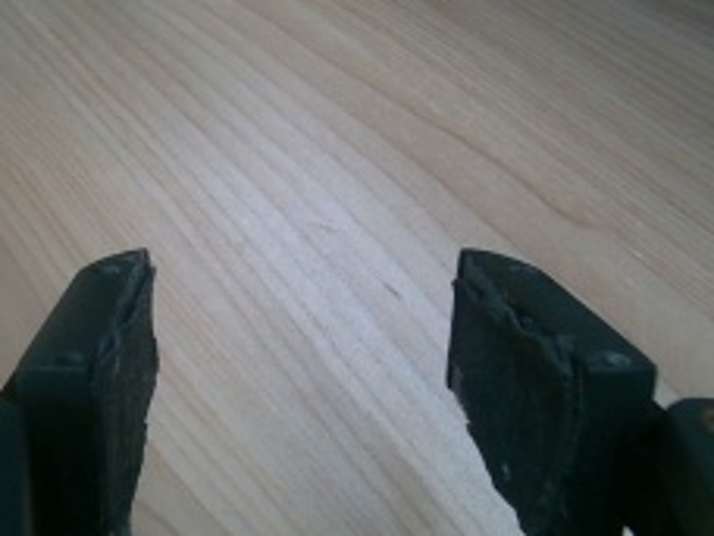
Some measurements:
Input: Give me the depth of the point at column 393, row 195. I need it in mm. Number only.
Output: 185
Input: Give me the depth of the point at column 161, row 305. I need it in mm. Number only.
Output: 171
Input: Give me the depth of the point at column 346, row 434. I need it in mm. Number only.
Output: 157
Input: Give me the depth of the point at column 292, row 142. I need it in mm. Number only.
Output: 194
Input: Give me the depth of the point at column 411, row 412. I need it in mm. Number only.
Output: 159
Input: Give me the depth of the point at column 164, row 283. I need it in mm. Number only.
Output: 174
